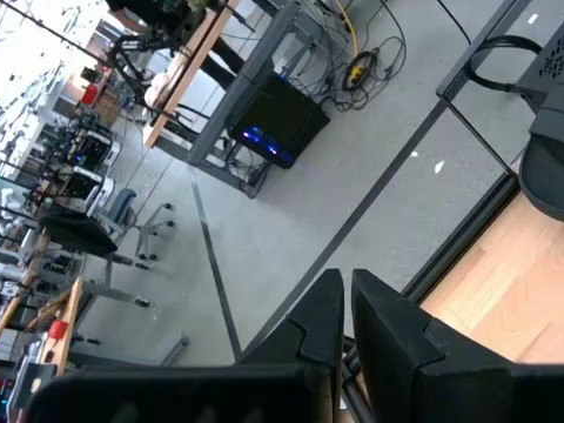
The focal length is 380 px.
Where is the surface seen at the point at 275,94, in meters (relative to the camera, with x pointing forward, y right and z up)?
(2.379, -0.035, 0.726)

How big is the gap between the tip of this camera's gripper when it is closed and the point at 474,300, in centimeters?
35.4

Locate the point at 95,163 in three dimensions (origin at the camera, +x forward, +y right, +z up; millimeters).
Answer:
(4540, -2143, 549)

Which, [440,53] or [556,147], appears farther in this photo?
[440,53]

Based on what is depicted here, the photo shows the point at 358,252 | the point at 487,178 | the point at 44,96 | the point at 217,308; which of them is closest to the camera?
the point at 487,178

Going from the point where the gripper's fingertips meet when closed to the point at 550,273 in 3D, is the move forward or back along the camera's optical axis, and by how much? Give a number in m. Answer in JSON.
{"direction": "forward", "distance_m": 0.240}

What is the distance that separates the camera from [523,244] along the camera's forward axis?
14.93 inches

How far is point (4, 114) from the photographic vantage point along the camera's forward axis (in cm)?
411.3

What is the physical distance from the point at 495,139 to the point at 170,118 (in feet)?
6.131

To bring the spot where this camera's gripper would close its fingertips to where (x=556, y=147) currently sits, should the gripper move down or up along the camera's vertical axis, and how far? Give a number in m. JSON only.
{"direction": "up", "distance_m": 0.078}

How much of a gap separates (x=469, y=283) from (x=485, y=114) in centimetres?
139.0

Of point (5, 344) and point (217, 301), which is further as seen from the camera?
point (5, 344)

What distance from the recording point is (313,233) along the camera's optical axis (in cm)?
214.3

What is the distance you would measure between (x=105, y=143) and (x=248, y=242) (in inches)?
108.56

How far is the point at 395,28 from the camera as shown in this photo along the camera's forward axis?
2.346 metres

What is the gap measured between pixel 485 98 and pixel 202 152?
1.775 meters

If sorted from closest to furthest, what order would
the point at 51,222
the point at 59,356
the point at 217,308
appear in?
the point at 59,356 → the point at 217,308 → the point at 51,222

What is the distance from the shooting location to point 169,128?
2655 mm

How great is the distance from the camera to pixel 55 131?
4354mm

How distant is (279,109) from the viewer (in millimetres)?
2428

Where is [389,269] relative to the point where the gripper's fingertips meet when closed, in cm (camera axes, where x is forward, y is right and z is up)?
(150.2, 44.8, -23.1)

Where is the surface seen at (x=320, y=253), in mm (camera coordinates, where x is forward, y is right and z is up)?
(2019, 207, -222)

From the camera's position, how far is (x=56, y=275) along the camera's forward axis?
3331 mm

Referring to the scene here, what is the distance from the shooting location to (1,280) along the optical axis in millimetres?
3132

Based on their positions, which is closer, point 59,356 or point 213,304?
point 59,356

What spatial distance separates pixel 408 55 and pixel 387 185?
2.770ft

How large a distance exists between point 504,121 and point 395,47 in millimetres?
1054
